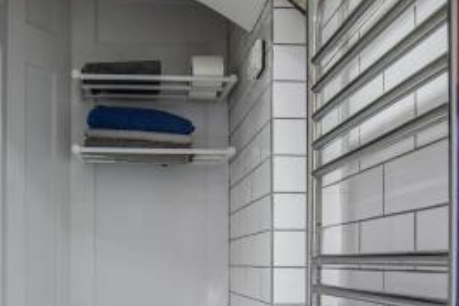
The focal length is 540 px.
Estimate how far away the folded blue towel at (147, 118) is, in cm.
185.1
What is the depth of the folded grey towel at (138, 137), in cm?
186.2
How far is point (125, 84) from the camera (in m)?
1.812
